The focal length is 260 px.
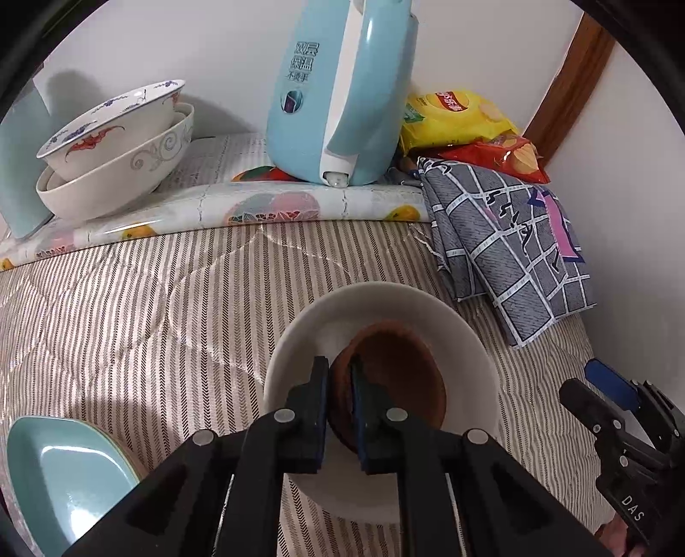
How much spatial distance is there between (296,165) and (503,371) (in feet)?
0.906

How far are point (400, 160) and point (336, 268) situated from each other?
0.181 meters

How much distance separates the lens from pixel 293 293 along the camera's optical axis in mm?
195

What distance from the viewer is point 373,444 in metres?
0.070

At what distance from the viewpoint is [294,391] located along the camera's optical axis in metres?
0.094

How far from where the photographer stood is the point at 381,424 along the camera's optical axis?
2.98 inches

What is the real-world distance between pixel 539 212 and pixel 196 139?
0.453 meters

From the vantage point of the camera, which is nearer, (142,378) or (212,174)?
(142,378)

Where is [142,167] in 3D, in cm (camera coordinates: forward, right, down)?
(15.1, -16.1, -10.7)

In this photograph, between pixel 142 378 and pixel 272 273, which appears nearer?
pixel 142 378

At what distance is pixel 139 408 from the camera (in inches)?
5.04

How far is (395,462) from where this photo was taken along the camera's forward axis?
0.066m

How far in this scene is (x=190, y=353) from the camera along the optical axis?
0.513 ft

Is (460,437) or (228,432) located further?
(228,432)

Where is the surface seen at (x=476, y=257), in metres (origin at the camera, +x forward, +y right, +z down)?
(0.195, 0.114, -0.034)

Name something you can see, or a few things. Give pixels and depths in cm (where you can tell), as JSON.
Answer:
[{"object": "larger white scroll-patterned bowl", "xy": [110, 184]}, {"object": "light blue electric kettle", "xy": [342, 90]}, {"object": "floral-patterned bowl", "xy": [115, 123]}, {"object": "striped quilted worktop", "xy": [140, 309], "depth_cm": 16.1}, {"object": "light teal plate", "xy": [64, 471]}, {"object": "brown bowl", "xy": [402, 377], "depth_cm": 13.1}]

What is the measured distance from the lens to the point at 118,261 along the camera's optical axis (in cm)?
17.3

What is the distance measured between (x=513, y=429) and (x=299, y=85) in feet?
1.158
